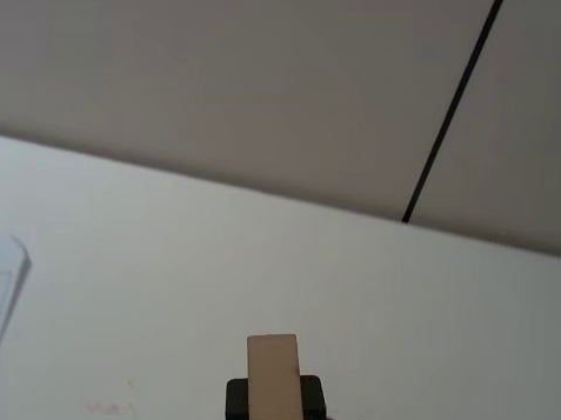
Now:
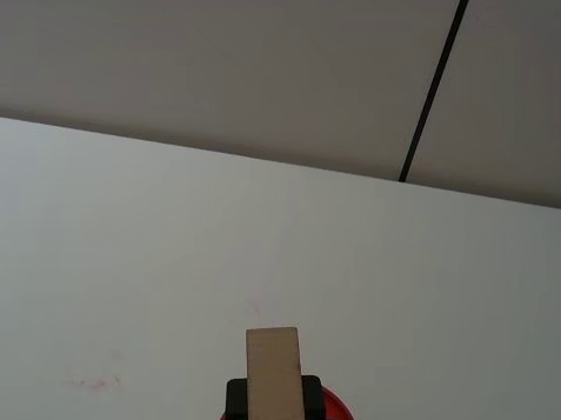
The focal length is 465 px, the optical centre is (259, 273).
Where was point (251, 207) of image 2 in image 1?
[261, 240]
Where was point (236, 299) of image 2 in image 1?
[246, 329]
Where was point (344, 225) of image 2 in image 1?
[349, 262]
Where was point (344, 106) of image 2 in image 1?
[354, 150]
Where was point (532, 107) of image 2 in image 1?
[528, 162]
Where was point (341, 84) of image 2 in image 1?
[353, 130]
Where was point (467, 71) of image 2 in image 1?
[471, 126]
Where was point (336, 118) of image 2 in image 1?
[346, 160]
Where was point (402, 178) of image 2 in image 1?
[405, 219]
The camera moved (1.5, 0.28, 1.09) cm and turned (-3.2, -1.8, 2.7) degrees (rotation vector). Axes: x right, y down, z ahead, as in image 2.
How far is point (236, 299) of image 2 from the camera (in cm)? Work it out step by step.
Same point in image 1: (246, 329)
Lens distortion: small
Without the rotation = (246, 329) rotated by (3.2, 1.8, -2.7) degrees = (263, 303)
Disparity in x = 263 - 236 = 27 px
Pixels from centre = 263 - 259 = 4 px
Depth = (focal length · move right - pixels from centre · move ahead) / disparity = (465 · 1.5 - 4 · 1.09) / 27 = (697.5 - 4.36) / 27 = 693.14 / 27 = 25.7 cm
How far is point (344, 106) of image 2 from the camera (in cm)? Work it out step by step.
Same point in image 1: (354, 150)
Lens distortion: small
Without the rotation = (354, 150) rotated by (3.2, 1.8, -2.7) degrees = (364, 116)
Disparity in x = 364 - 344 = 20 px
Pixels from centre = 364 - 259 = 105 px
Depth = (focal length · move right - pixels from centre · move ahead) / disparity = (465 · 1.5 - 105 · 1.09) / 20 = (697.5 - 114.45) / 20 = 583.05 / 20 = 29.2 cm
